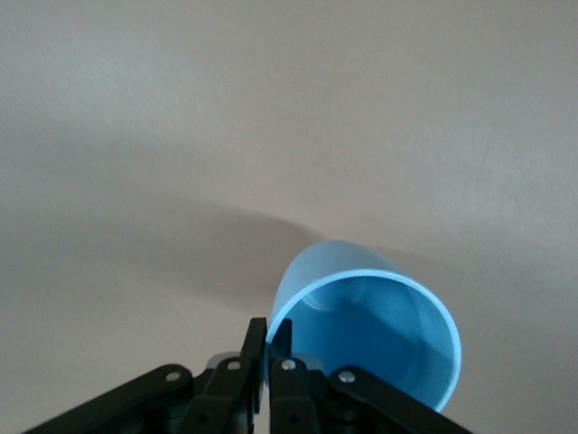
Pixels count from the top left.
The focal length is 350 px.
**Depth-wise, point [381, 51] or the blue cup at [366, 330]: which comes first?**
The blue cup at [366, 330].

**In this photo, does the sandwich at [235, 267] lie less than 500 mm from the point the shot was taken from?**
I can't see the sandwich here.

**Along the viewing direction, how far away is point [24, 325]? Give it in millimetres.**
290 mm.

